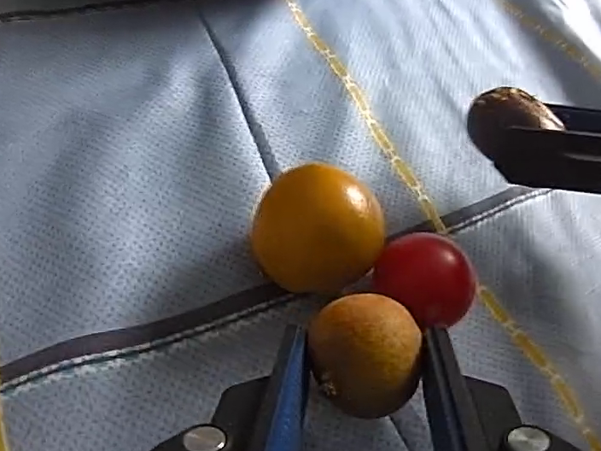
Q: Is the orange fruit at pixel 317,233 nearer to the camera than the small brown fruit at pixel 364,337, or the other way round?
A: I'd say the small brown fruit.
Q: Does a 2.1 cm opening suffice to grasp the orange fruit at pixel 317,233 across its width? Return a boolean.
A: False
